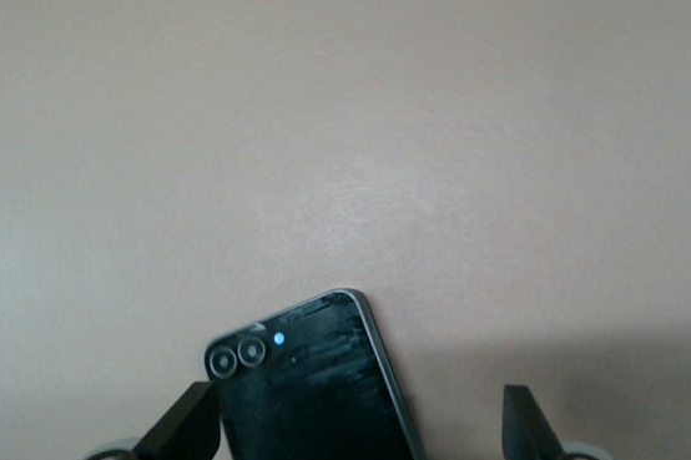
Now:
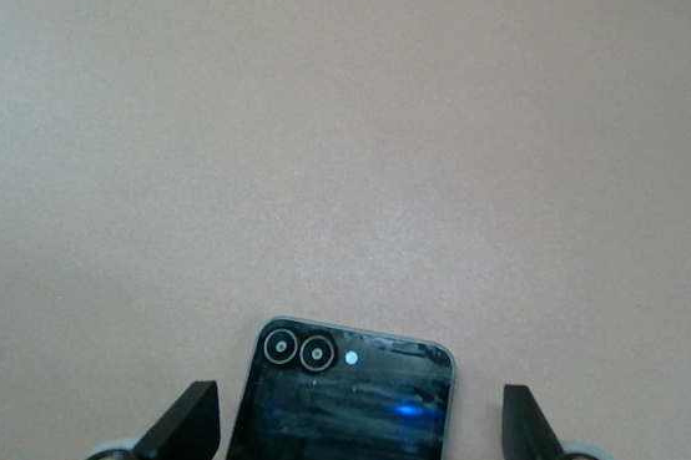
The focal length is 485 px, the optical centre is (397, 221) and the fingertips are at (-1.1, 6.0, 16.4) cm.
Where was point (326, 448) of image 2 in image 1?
[296, 411]
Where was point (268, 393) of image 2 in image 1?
[235, 400]
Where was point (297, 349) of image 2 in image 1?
[236, 357]
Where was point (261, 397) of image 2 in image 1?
[232, 405]
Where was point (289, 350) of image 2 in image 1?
[231, 361]
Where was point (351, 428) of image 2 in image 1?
[307, 388]
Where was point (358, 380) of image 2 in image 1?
[292, 351]
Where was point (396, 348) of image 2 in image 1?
[306, 311]
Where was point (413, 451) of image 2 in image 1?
[359, 378]
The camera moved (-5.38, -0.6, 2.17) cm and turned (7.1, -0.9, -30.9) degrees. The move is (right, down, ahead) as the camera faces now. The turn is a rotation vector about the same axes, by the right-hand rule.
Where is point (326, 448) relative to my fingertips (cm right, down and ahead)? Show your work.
In image 1: (296, 411)
Lens distortion: small
With the camera's turn undone = (296, 411) rotated by (-7.1, 0.9, 30.9) degrees = (196, 398)
Disparity in x = 196 − 326 = -130 px
Pixels from centre = 196 − 397 = -201 px
Depth = (focal length × move right − pixels from centre × move ahead) / disparity = (485 × (-5.38) − (-201) × 2.17) / (-130) = (-2609.3 − (-436.17)) / (-130) = -2173.13 / (-130) = 16.7 cm
Right of the camera = (x − centre x) × depth / focal length = (326 − 397) × 16.7 / 485 = -2.4 cm
Down from the camera = (y − centre y) × depth / focal length = (448 − 221) × 16.7 / 485 = 7.8 cm
Offset = (right, down, depth) − fingertips = (-2.4, 7.8, 16.7) − (-1.1, 6.0, 16.4) = (-1.3, 1.8, 0.3) cm
Between the fingers? no
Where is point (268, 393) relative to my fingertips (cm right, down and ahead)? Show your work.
In image 1: (235, 400)
Lens distortion: small
With the camera's turn undone = (235, 400) rotated by (-7.1, 0.9, 30.9) degrees = (149, 354)
Disparity in x = 149 − 268 = -119 px
Pixels from centre = 149 − 397 = -248 px
Depth = (focal length × move right − pixels from centre × move ahead) / disparity = (485 × (-5.38) − (-248) × 2.17) / (-119) = (-2609.3 − (-538.16)) / (-119) = -2071.14 / (-119) = 17.4 cm
Right of the camera = (x − centre x) × depth / focal length = (268 − 397) × 17.4 / 485 = -4.6 cm
Down from the camera = (y − centre y) × depth / focal length = (393 − 221) × 17.4 / 485 = 6.2 cm
Offset = (right, down, depth) − fingertips = (-4.6, 6.2, 17.4) − (-1.1, 6.0, 16.4) = (-3.5, 0.2, 1.0) cm
Between the fingers? maybe
